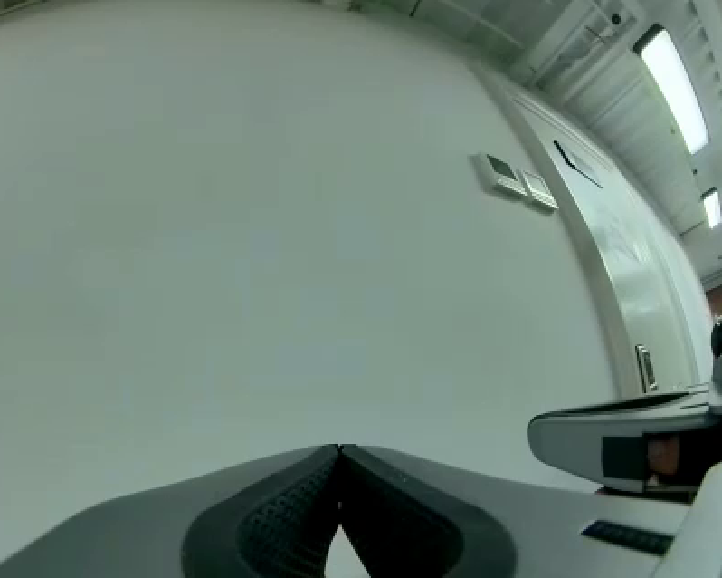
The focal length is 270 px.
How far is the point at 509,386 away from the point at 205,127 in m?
0.468

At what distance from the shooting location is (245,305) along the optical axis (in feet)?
0.689

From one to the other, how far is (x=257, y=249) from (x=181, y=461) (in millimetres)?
183

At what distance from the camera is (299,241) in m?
0.255

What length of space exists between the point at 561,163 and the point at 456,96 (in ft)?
1.435

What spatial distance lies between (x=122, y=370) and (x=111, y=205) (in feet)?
0.527

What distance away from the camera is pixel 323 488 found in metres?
0.082

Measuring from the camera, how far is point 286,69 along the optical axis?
0.391 m

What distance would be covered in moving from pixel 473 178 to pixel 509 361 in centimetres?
30.3

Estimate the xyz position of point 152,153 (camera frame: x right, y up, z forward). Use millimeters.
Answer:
(-221, 154, 236)

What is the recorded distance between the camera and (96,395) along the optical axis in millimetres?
136

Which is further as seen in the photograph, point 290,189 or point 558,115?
point 558,115

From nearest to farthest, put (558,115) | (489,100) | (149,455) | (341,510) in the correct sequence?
(341,510) < (149,455) < (489,100) < (558,115)

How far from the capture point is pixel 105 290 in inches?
6.62

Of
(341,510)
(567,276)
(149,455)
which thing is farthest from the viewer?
(567,276)

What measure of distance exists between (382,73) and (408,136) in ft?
0.751

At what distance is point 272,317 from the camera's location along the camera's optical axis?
21.5 cm

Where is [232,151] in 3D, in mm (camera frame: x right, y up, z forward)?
(-141, 158, 274)

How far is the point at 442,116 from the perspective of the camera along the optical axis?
50.3cm

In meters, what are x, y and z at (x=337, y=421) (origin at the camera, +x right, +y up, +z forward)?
(-0.018, -0.105, 0.201)

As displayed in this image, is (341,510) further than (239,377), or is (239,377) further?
(239,377)

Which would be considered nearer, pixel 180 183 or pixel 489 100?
pixel 180 183

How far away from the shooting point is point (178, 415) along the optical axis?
0.515ft
